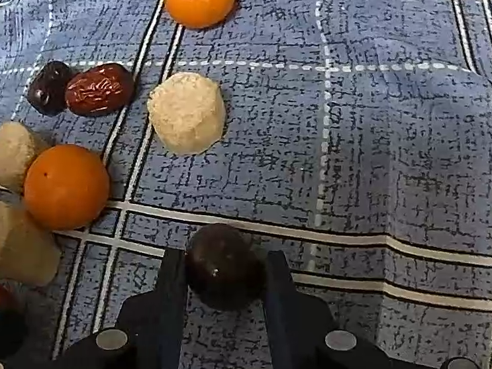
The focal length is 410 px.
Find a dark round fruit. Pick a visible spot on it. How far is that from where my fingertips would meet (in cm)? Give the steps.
Where the fingertips would meet: pixel (222, 267), depth ≈ 12.9 cm
Dark round fruit: pixel (223, 273), depth ≈ 11.1 cm
Forward = object depth - fingertip depth = 11.1 - 12.9 = -1.8 cm
Right of the fingertips ≈ 0.0 cm
Down from the fingertips ≈ -0.4 cm
Distance = √(forward² + right² + down²) = √((-1.8)² + 0.0² + (-0.4)²) = 1.8 cm
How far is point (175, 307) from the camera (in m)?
0.097
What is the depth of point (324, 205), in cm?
13.5
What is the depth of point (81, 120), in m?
0.181
